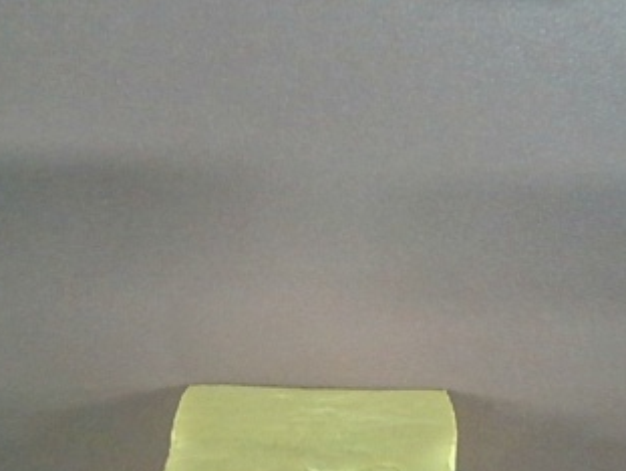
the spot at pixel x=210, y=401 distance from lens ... 175 mm
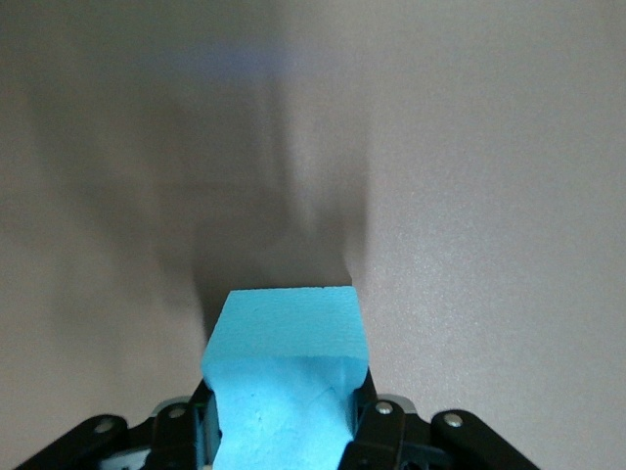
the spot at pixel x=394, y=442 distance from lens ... 96 mm
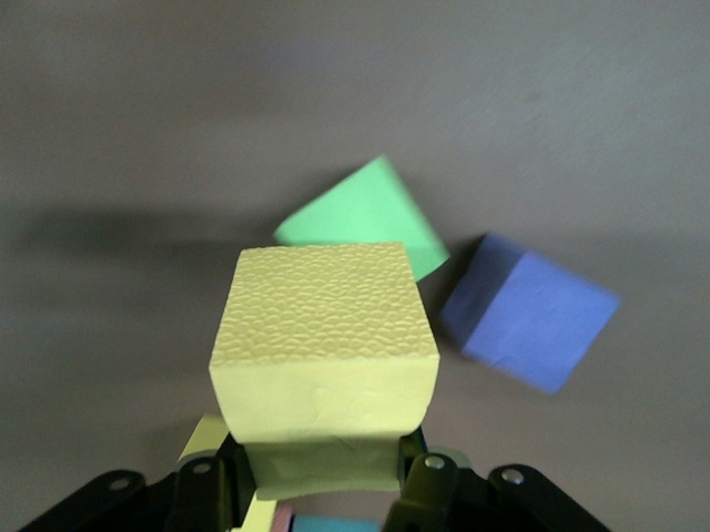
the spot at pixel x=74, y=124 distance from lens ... 247 mm
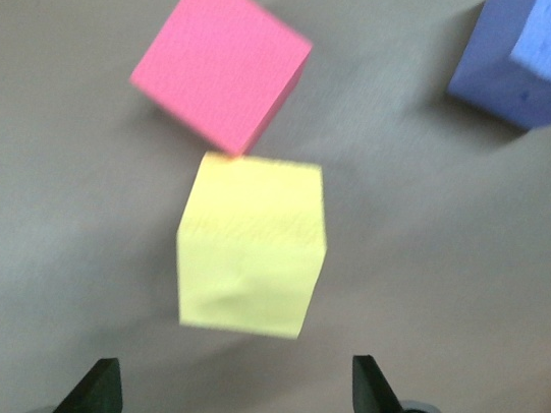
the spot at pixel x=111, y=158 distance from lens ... 235 mm
